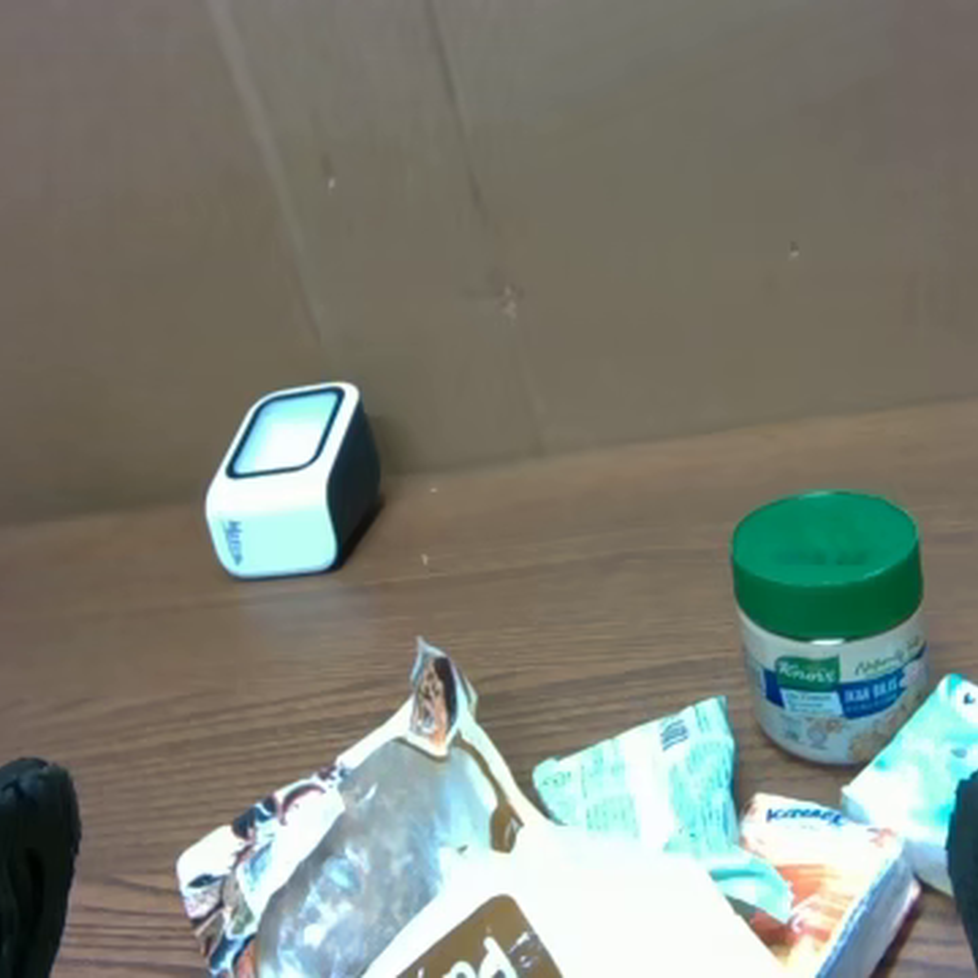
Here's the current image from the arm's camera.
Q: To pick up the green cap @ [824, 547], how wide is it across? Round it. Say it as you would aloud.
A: Six centimetres
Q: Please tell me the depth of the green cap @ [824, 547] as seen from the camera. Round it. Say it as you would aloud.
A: Thirty-two centimetres
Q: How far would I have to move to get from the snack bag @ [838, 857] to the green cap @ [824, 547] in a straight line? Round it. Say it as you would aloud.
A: Ten centimetres
